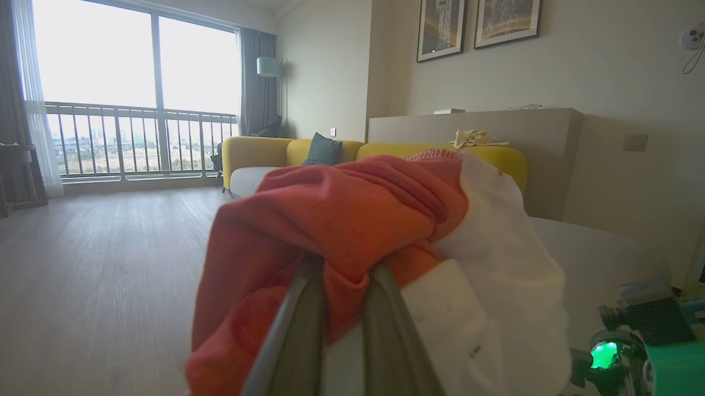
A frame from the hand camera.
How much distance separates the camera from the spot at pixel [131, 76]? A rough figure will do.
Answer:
About 287 cm.
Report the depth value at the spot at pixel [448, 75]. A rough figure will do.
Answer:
About 210 cm.
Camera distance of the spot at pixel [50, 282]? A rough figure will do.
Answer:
About 115 cm.
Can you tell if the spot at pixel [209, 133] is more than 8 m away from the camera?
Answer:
No.
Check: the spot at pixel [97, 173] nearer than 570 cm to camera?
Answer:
Yes.
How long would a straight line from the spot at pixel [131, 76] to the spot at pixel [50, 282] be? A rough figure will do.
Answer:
About 261 cm.
